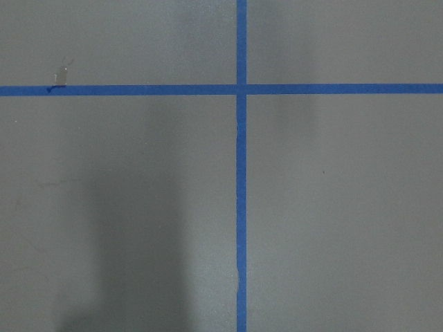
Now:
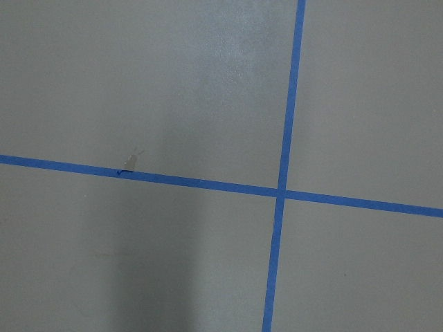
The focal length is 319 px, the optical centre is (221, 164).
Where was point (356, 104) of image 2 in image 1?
out of view
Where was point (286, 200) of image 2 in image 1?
[248, 96]
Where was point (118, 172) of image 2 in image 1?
[48, 89]
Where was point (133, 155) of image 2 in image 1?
[62, 67]
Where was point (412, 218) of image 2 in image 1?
[395, 99]
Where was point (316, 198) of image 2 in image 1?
[282, 89]
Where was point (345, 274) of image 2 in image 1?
[322, 171]
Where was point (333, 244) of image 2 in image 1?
[306, 139]
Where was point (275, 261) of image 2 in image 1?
[242, 166]
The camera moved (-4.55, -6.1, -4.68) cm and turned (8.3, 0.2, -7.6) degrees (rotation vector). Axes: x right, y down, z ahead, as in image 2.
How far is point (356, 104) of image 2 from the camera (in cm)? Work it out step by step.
Match in image 1: out of view, so can't triangulate
Depth by eye ~ 40.1 cm
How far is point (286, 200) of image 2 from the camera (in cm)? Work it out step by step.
Match in image 1: (248, 96)
Lens distortion: small
Without the rotation = (248, 96) rotated by (-8.3, -0.2, 7.6) degrees = (252, 147)
Shift in y = 147 - 200 = -53 px
Pixels from centre = 147 - 164 = -17 px
Depth = (focal length * move down - pixels from centre * move ahead) / shift = (319 * (-6.1) - (-17) * (-4.68)) / (-53) = (-1945.9 - 79.56) / (-53) = -2025.46 / (-53) = 38.2 cm
